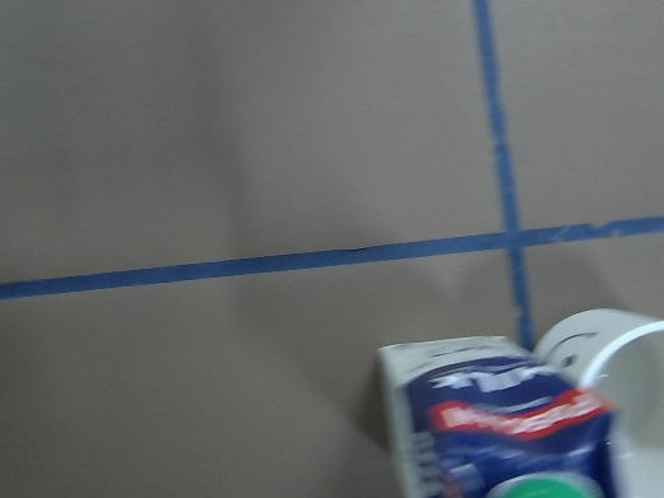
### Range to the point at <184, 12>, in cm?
around 36.8 cm

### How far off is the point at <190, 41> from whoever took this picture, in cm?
around 36.8 cm

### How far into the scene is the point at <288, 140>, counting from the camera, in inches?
around 14.4 in

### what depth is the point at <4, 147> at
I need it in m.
around 0.371 m

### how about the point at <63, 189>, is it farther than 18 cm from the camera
yep

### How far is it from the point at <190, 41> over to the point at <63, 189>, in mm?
around 121 mm

